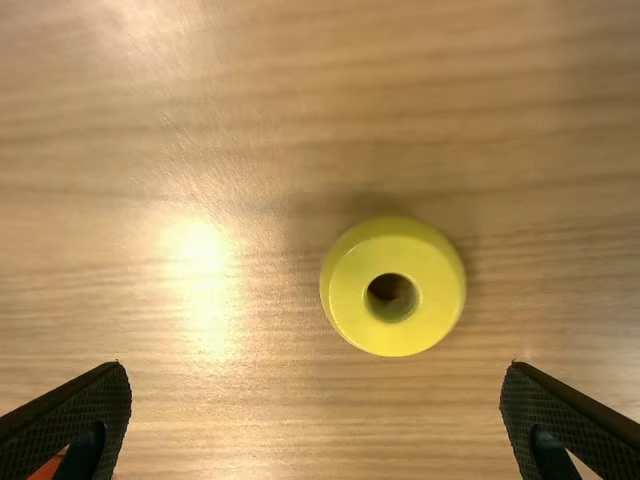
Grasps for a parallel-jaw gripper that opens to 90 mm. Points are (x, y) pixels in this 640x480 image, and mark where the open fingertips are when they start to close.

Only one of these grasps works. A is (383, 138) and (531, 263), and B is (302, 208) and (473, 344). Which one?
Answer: B

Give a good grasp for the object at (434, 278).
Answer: [[295, 289], [489, 264]]

